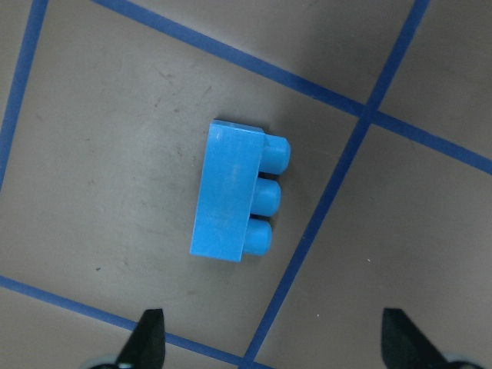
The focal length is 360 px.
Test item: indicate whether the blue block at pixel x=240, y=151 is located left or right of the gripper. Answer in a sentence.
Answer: To line up with the blue block, the gripper must shift left.
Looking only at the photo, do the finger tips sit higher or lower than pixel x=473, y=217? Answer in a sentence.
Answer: The finger tips are lower in the photo.
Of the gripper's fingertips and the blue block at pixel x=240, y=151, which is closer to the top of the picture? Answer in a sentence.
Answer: The blue block at pixel x=240, y=151 is nearer the top of the picture than the gripper's fingertips.
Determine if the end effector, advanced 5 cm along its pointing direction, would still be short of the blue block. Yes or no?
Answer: Yes
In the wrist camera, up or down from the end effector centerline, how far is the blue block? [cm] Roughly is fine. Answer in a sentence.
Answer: In the end effector frame, the vertical misalignment between the approach axis and the blue block is 7 cm up.
